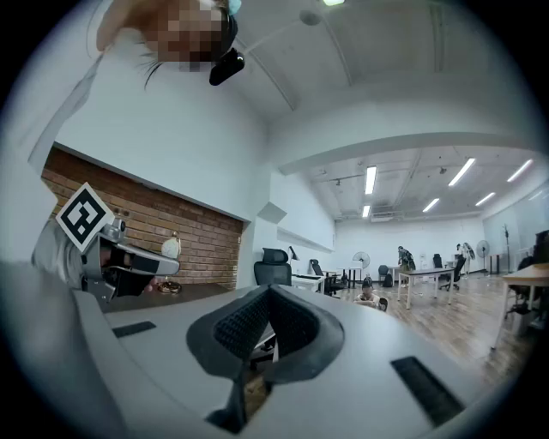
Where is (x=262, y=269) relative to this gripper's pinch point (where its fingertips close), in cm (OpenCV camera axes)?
(-8.0, 41.8, 108.7)

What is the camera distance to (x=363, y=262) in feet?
14.10

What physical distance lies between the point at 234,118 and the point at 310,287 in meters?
2.31

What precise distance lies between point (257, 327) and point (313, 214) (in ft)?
10.71

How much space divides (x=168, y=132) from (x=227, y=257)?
119.5 cm

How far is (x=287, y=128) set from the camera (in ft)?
5.28

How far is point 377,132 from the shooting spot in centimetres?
93.3

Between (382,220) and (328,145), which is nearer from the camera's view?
(328,145)

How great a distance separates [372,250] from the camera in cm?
431.1

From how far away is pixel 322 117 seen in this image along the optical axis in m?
1.32

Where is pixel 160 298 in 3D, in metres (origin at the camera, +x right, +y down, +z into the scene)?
(-0.601, 0.425, 0.508)

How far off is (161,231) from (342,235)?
18.644ft

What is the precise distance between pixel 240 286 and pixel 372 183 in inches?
144.15

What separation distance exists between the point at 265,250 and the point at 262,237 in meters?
0.18

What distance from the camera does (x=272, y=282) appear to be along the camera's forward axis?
47.20 inches

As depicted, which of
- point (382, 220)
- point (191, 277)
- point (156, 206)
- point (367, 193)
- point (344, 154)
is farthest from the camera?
point (382, 220)

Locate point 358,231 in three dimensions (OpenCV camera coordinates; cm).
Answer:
(353.1, 47.0, 473.8)

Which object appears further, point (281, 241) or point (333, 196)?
point (333, 196)

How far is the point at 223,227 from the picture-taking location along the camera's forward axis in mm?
1234

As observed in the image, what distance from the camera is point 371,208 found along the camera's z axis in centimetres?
444.2

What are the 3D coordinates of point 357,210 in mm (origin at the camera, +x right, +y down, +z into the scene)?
(3512, -412, 4774)

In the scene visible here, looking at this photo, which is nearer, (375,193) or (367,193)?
(367,193)

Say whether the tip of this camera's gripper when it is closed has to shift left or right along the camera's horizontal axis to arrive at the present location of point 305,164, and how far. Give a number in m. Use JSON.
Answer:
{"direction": "right", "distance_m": 0.410}

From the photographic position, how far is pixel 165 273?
15.2 centimetres

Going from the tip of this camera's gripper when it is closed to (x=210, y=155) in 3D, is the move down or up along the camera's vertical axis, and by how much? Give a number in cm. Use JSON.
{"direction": "up", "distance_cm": 61.4}

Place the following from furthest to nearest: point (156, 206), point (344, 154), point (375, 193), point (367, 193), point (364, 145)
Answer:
point (375, 193) → point (367, 193) → point (344, 154) → point (364, 145) → point (156, 206)

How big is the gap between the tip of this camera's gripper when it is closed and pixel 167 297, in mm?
831
